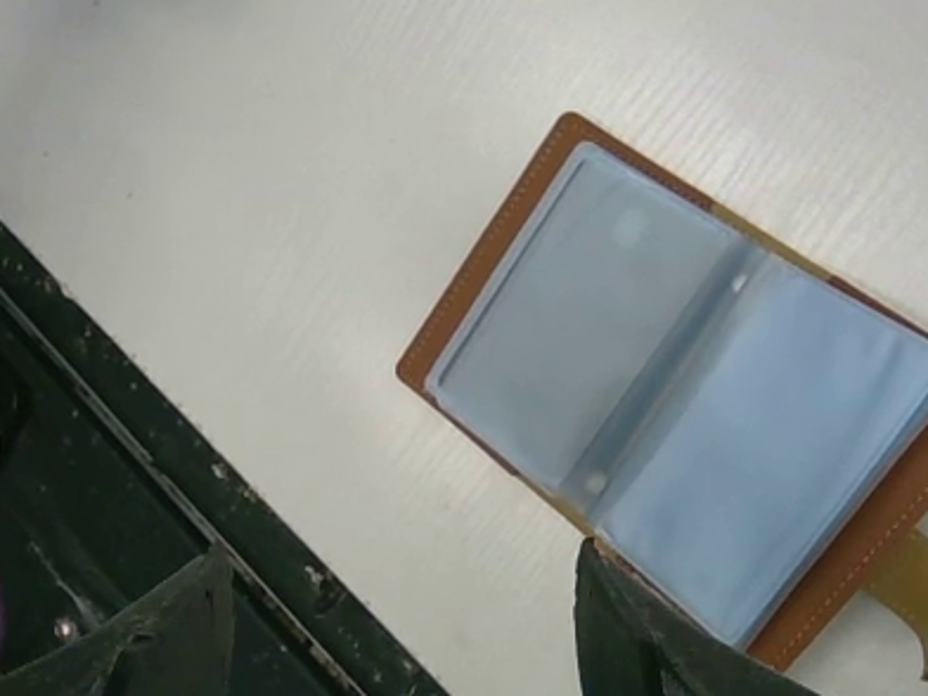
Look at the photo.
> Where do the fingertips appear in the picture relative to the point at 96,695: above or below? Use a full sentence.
The fingertips appear above the point at 96,695 in the picture.
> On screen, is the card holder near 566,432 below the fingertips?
No.
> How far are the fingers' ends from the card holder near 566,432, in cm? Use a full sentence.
From the end effector fingertips to the card holder near 566,432 it is 14.6 cm.
